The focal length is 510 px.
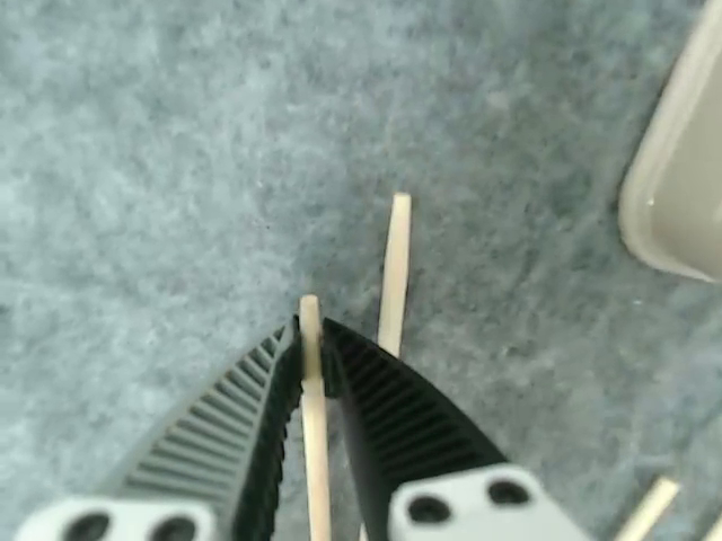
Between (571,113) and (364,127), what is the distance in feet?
0.148

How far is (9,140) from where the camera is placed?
0.366ft

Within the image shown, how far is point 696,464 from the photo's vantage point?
0.497 ft

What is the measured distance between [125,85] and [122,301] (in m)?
0.051

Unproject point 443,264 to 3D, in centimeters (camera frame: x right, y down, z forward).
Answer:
(2.0, -0.2, 12.3)

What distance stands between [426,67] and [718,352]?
110mm

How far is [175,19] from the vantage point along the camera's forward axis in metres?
0.105

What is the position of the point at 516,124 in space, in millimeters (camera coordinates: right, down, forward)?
(34, -33, 112)

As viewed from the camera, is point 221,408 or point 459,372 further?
point 459,372

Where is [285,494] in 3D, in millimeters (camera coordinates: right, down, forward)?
(-22, 65, 150)

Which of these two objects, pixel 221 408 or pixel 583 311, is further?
pixel 583 311

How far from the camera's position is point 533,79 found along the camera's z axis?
0.109 meters

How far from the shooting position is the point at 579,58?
4.23 inches

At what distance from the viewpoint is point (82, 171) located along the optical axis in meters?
0.115

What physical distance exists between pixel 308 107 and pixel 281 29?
16mm

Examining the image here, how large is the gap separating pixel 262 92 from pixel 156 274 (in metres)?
0.051

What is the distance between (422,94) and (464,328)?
5.9cm

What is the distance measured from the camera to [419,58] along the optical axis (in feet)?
0.350

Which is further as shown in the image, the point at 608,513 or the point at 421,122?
the point at 608,513

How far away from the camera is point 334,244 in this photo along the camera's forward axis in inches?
4.79

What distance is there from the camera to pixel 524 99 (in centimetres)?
11.0
